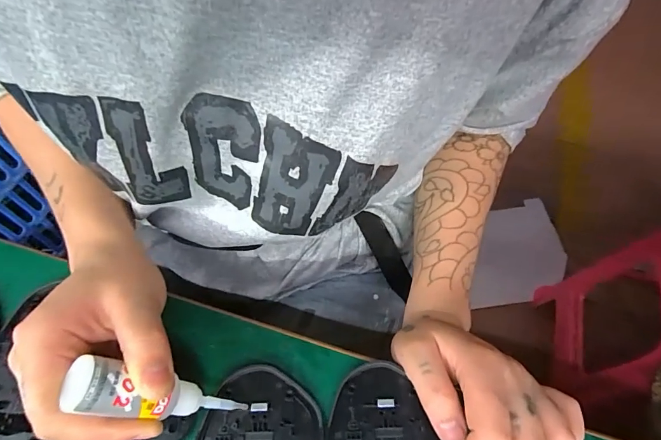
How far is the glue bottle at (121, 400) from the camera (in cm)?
19.7
